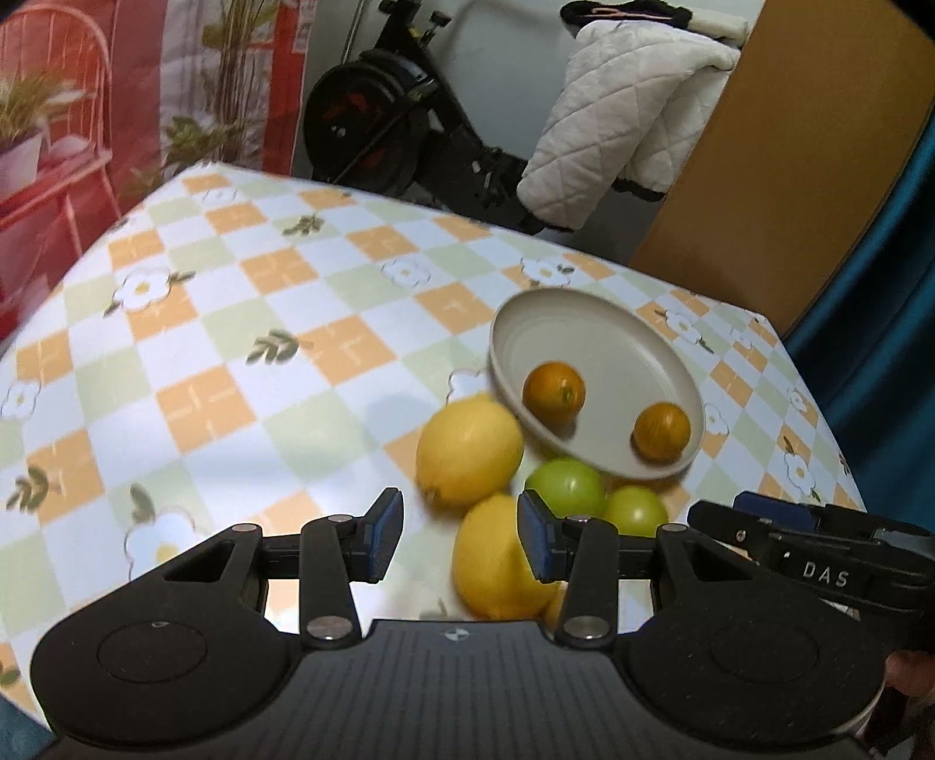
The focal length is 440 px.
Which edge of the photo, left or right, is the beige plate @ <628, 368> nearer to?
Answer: Right
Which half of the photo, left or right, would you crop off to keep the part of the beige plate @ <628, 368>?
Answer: Left
